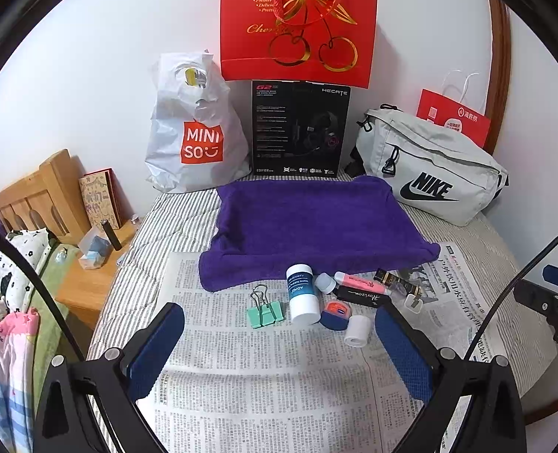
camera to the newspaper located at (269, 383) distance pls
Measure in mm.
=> 205 mm
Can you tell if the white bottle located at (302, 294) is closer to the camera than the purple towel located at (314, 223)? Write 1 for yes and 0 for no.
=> 1
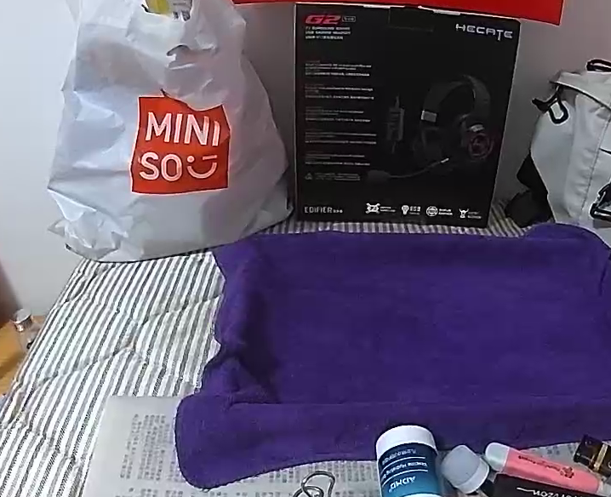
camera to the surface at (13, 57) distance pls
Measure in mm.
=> 567 mm
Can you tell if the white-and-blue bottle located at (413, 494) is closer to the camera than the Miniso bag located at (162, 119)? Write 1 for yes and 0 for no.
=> 1
